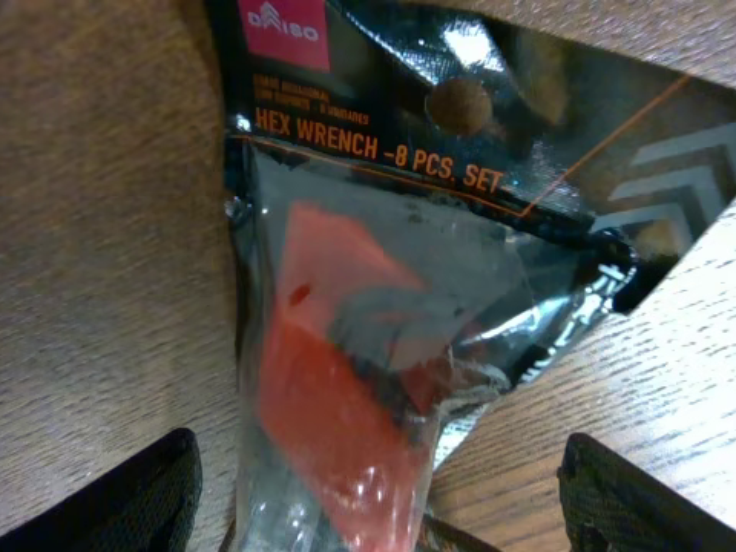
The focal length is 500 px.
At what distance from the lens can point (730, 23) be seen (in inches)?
3.46

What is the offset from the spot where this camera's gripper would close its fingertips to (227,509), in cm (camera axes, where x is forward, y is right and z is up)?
(3.6, -3.9, -2.7)

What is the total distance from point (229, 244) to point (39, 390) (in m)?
0.058

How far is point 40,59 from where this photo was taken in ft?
0.284

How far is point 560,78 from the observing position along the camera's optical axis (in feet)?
0.289

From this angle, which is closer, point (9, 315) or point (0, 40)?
point (0, 40)

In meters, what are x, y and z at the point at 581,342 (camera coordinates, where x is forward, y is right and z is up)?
(0.113, 0.049, -0.015)

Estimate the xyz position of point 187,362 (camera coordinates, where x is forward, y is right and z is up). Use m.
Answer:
(0.112, -0.040, -0.019)

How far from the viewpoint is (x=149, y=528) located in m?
0.078

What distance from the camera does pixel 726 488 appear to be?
13.5 centimetres

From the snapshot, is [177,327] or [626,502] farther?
[177,327]

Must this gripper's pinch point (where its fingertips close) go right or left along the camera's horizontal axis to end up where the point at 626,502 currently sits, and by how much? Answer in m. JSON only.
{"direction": "right", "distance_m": 0.035}

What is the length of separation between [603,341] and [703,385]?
0.032 m

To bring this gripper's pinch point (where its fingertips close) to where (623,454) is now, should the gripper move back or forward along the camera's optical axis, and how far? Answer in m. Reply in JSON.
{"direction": "forward", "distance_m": 0.034}

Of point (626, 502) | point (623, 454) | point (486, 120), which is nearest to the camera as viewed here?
point (626, 502)

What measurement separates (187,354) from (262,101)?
0.190 ft

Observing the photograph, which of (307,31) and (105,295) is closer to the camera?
(307,31)

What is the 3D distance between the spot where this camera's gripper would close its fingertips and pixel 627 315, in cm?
6.5

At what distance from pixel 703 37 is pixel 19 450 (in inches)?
6.74

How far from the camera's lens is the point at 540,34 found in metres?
0.085

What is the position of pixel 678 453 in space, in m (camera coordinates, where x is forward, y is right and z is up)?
(0.129, 0.082, -0.047)

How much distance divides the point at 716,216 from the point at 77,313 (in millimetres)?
137

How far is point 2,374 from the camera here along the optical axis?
11.2 centimetres

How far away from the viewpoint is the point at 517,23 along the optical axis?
8.6 cm

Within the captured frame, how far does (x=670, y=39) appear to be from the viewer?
0.089 m

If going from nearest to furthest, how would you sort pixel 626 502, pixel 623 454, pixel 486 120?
pixel 626 502 → pixel 486 120 → pixel 623 454
